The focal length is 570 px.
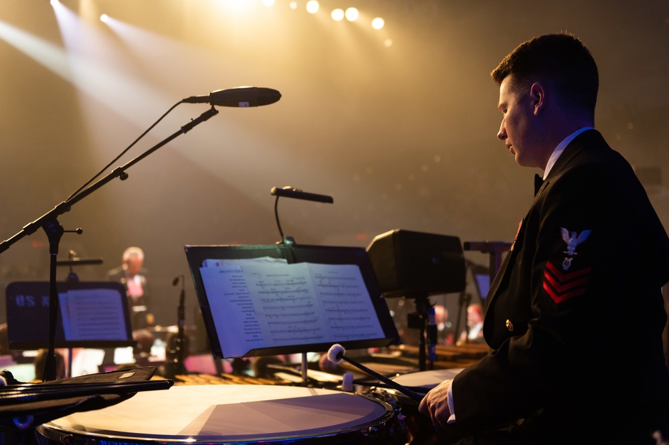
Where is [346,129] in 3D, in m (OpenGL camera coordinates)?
(0.24, 1.90, -11.62)

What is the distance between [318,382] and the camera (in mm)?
2547

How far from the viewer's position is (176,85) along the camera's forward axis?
33.4 feet

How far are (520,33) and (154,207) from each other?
9.33 meters

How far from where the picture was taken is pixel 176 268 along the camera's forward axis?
14.0 m

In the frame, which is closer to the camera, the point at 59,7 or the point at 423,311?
the point at 423,311

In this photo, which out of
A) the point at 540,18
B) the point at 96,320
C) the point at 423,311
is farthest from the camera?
the point at 540,18

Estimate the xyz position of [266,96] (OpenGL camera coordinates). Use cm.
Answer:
(-29, 54, -242)

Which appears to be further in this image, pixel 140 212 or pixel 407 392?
pixel 140 212

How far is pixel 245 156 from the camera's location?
517 inches

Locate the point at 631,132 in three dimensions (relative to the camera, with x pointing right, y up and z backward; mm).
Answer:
(4644, 1400, -8891)

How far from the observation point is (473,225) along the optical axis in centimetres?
1261

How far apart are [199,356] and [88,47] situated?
582 centimetres

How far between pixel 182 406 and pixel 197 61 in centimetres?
868

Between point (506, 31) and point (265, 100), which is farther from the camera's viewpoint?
point (506, 31)

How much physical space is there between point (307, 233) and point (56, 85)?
7442mm

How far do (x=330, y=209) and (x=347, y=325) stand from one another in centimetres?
1278

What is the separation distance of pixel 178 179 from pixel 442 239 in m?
11.6

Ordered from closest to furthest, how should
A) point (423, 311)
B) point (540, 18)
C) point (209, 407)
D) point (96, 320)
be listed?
point (209, 407), point (423, 311), point (96, 320), point (540, 18)

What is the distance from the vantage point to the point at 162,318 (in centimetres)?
1277

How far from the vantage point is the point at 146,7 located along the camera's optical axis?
857cm

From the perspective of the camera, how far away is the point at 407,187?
13.3 metres

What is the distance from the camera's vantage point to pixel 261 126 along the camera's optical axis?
11773 mm
